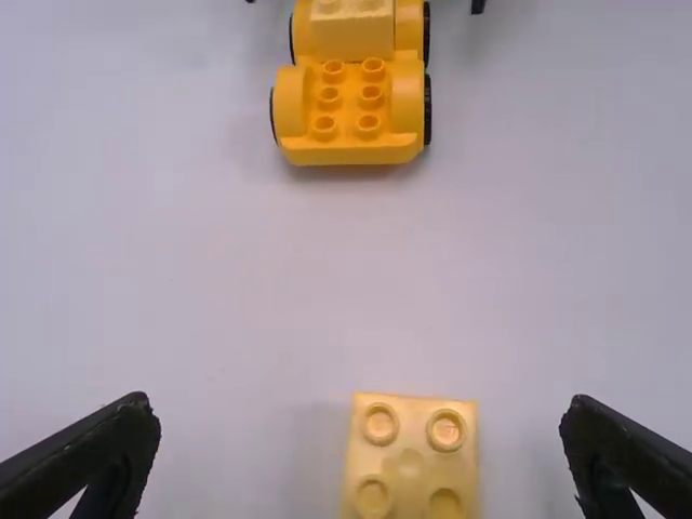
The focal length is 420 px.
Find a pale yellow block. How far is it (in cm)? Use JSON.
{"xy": [349, 29], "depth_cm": 16.3}
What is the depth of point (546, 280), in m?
0.142
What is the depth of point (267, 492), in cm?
12.0
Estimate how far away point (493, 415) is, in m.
0.123
